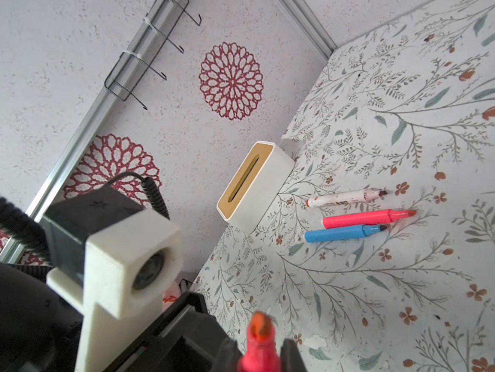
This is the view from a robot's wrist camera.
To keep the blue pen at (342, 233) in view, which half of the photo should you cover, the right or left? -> left
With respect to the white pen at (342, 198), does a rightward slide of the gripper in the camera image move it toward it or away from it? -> toward it
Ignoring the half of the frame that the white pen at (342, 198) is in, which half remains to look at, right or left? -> left
